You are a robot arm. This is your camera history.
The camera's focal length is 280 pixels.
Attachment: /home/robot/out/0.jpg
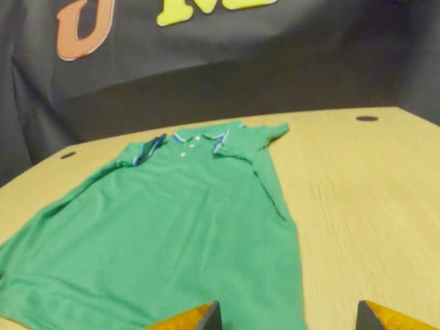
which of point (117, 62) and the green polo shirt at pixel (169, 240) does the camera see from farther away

Point (117, 62)

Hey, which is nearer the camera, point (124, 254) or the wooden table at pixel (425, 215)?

The wooden table at pixel (425, 215)

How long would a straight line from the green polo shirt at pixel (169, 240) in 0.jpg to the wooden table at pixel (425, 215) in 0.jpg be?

About 270 millimeters

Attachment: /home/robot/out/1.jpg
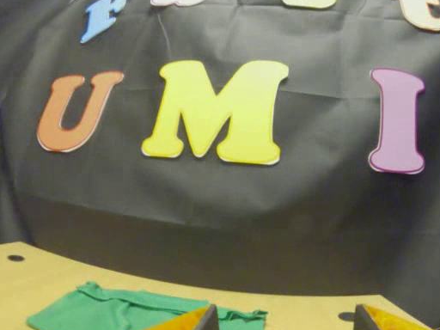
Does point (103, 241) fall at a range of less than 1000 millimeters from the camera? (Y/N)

Y

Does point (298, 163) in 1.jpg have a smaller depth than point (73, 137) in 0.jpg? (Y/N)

Y

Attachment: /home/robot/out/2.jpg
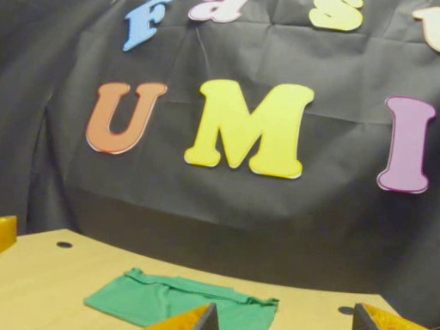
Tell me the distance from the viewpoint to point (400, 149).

About 630 millimeters

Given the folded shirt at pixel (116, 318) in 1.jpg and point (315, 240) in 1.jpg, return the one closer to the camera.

The folded shirt at pixel (116, 318) in 1.jpg

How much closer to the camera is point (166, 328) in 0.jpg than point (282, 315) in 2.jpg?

412 millimeters

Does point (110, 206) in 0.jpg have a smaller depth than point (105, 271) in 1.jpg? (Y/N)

Y

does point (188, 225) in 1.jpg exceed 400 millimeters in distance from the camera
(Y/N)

Y

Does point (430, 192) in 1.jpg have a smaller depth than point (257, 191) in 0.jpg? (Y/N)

N

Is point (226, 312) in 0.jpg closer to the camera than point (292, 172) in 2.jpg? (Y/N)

Y

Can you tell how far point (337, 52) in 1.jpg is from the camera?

About 671 millimeters

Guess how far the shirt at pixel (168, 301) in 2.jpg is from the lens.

About 543 millimeters

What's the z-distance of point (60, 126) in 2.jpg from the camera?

About 986 millimeters

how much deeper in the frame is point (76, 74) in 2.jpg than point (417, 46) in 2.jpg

About 345 millimeters

